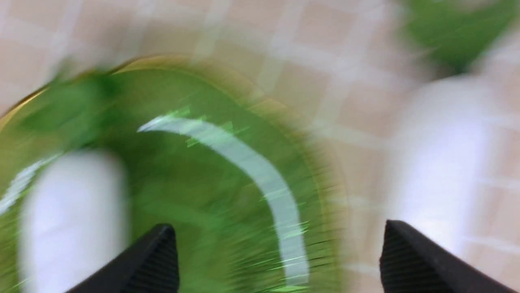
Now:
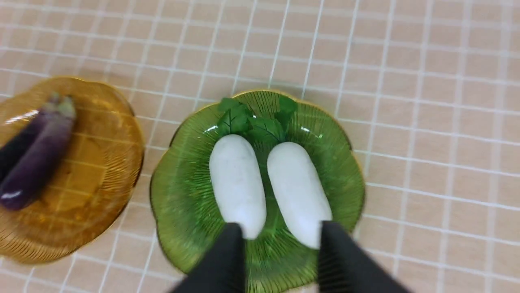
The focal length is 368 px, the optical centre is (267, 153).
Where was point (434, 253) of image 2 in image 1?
out of view
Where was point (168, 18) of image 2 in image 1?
out of view
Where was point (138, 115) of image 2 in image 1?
out of view
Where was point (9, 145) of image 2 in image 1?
out of view
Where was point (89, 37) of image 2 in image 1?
out of view
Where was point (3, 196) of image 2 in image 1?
out of view
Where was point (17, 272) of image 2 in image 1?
out of view
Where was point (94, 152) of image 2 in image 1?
out of view
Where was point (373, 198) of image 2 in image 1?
hidden
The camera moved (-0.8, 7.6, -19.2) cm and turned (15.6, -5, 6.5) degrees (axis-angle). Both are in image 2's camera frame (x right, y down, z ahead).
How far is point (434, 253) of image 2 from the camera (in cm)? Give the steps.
In image 1: out of view, so can't triangulate
Depth by eye ≈ 37.5 cm
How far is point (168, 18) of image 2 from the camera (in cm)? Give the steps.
In image 1: out of view, so can't triangulate
Depth by eye ≈ 45.6 cm
